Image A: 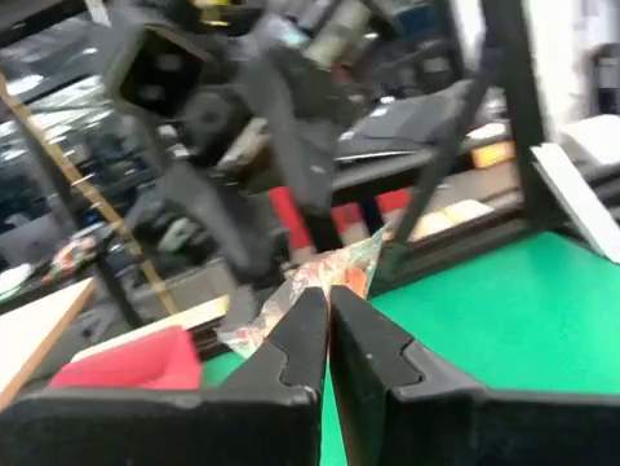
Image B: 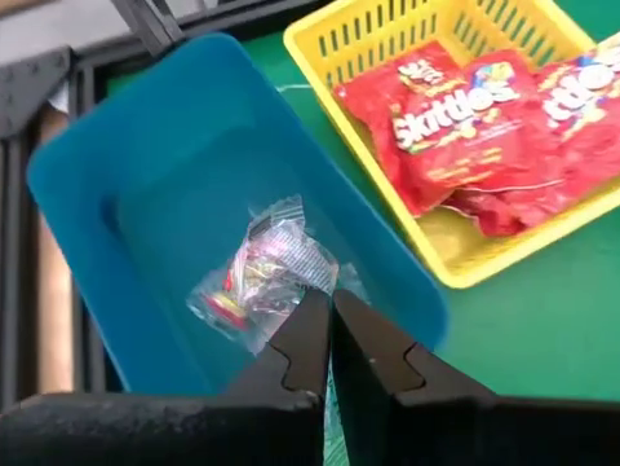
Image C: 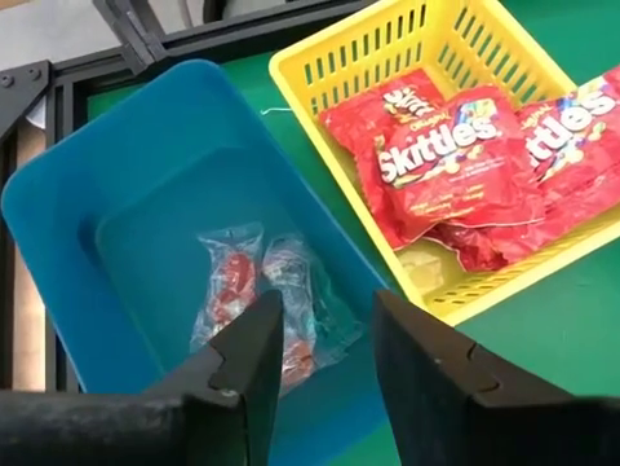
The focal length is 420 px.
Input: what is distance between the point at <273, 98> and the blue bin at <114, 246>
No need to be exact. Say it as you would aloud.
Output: Fourteen centimetres
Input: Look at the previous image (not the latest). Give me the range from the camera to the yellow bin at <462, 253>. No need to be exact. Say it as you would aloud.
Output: Twenty-three centimetres
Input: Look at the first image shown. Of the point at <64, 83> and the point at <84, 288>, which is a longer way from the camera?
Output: The point at <64, 83>
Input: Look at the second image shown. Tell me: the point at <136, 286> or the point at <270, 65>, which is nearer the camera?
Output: The point at <136, 286>
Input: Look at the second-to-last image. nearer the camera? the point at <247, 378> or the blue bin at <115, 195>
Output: The point at <247, 378>
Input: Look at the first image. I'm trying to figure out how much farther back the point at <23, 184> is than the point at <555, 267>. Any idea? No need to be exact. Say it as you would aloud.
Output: Two hundred thirty-eight centimetres
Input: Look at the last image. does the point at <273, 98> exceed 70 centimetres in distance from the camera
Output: No
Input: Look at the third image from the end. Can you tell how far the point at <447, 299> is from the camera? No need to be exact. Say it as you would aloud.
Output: Forty-nine centimetres
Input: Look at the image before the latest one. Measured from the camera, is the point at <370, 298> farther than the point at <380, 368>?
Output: Yes
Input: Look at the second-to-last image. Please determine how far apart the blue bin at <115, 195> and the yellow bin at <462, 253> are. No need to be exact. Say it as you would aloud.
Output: Twenty-one centimetres
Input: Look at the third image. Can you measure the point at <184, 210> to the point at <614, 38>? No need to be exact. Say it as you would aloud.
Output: Twenty-eight centimetres
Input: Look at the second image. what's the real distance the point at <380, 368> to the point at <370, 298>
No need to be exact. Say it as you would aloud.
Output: Sixteen centimetres
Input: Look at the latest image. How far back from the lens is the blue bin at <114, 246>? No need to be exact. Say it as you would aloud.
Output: Twenty-five centimetres
